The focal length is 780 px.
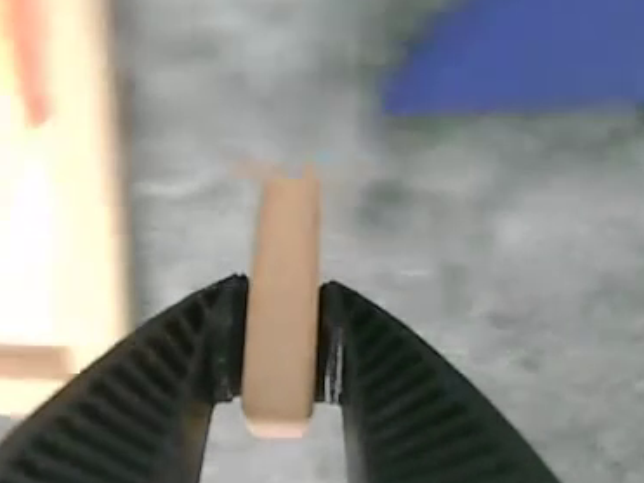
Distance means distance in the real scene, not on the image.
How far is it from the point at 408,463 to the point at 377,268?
70 mm

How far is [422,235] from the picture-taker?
15.5 centimetres

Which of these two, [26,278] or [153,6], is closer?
[153,6]

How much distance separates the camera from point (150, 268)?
16.0 cm

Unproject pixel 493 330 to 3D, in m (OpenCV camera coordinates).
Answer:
(0.036, 0.018, 0.165)

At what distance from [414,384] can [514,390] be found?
2.95 inches

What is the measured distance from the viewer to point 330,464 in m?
0.184

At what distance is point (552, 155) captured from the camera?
14.6 centimetres

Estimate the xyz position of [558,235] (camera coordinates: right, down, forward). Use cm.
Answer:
(4.6, -0.1, 15.4)

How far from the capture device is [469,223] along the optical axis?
0.503ft

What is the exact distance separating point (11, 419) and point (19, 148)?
2.69 inches

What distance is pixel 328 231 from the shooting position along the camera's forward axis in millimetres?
155

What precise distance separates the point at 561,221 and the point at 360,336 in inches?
2.30

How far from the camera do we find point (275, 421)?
11.3 cm

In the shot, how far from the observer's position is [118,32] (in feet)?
0.448

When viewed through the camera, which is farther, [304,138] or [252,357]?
[304,138]

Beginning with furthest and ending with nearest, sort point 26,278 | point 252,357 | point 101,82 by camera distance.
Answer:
1. point 26,278
2. point 101,82
3. point 252,357

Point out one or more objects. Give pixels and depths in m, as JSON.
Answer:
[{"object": "tray", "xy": [85, 110], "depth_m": 0.137}]
